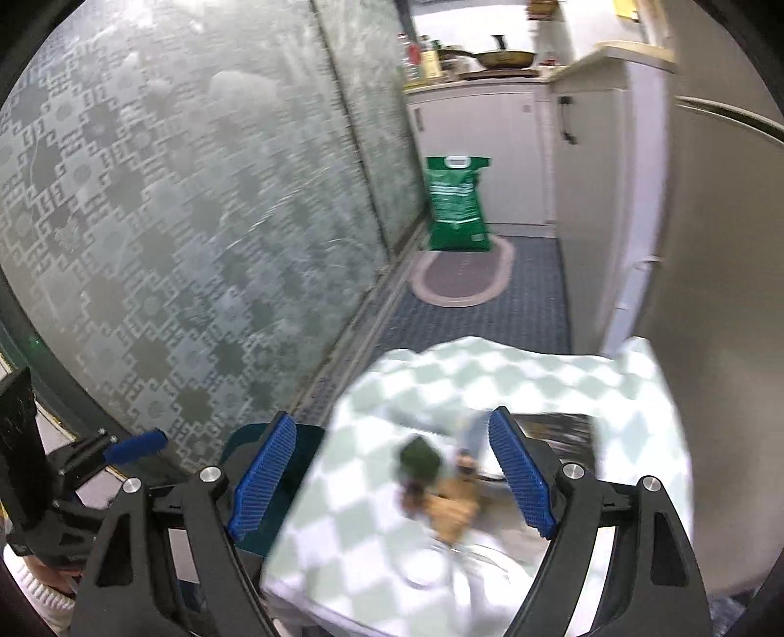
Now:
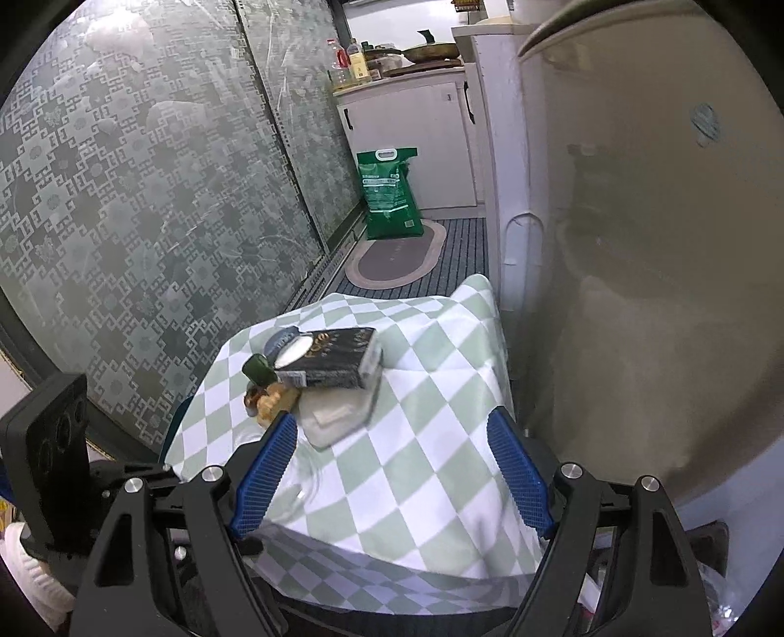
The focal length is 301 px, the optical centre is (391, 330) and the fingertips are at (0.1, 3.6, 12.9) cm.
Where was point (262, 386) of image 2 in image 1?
[429, 481]
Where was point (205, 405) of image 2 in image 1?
[328, 496]
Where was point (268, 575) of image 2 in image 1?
out of view
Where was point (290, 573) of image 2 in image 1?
out of view
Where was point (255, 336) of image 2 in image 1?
[392, 397]
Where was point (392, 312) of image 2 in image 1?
[571, 380]
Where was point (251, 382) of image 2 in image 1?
[405, 472]
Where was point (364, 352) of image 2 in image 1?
[590, 450]
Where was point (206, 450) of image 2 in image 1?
[338, 560]
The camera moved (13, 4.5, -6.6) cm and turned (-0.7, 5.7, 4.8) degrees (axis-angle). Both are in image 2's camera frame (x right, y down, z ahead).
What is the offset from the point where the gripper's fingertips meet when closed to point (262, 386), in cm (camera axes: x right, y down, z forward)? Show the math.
In image 1: (429, 481)
Lens distortion: too large to triangulate
Depth ≈ 24.9 cm
Right of the camera ≈ -11.5 cm
Down from the camera ≈ 5.0 cm
Offset = (right, down, depth) − fingertips = (-11.5, 5.0, 24.9) − (0.1, 3.6, 12.9) = (-11.6, 1.4, 12.0) cm
If I closed now, would that point be between the fingertips? no
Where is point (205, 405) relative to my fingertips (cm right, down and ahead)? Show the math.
In image 1: (328, 496)
Lens distortion: too large to triangulate
Depth ≈ 24.8 cm
Right of the camera ≈ -18.3 cm
Down from the camera ≈ 7.4 cm
Offset = (right, down, depth) − fingertips = (-18.3, 7.4, 24.8) − (0.1, 3.6, 12.9) = (-18.4, 3.8, 11.9) cm
If I closed now, would that point be between the fingertips? no
